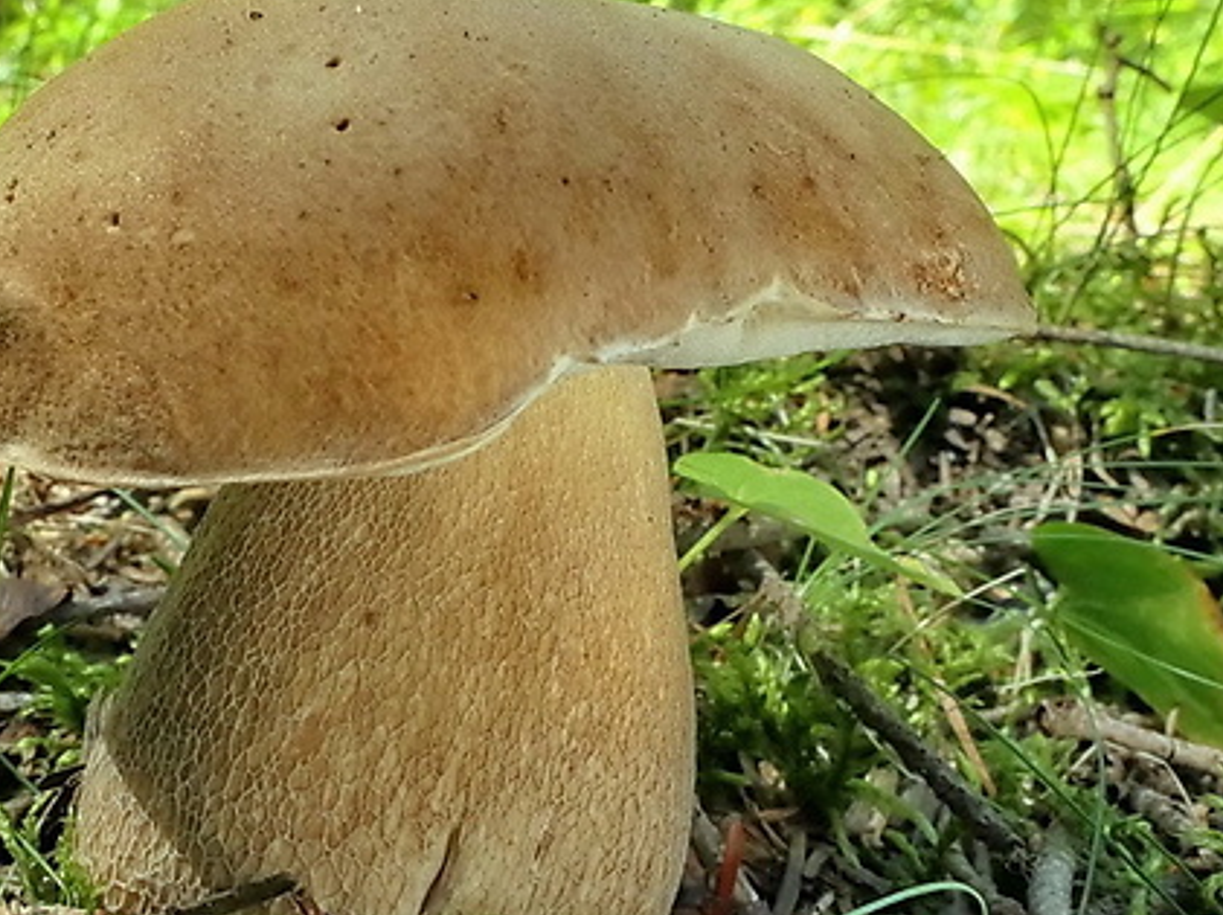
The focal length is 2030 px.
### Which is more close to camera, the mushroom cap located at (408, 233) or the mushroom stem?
I'd say the mushroom cap.

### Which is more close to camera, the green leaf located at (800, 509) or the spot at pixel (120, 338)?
I'd say the spot at pixel (120, 338).

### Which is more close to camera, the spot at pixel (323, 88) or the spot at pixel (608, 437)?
I'd say the spot at pixel (323, 88).

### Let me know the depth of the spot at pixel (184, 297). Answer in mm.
It's about 201 millimeters away.

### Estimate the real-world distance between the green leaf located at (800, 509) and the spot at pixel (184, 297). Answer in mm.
Straight line: 92 millimeters.

